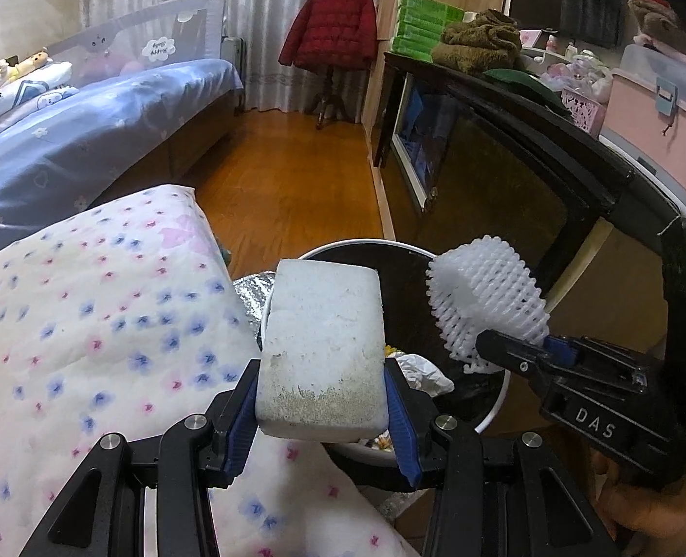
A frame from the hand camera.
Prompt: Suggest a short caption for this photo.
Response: Grippers over a bedroom waste bin

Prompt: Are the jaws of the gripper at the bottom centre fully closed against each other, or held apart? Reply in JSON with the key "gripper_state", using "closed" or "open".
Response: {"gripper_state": "open"}

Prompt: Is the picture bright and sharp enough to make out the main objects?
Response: Yes, the main objects are clear, though the indoor lighting is a little dim.

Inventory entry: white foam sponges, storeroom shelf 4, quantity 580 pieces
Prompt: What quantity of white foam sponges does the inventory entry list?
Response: 580 pieces

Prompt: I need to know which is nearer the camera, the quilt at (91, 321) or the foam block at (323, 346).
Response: The foam block

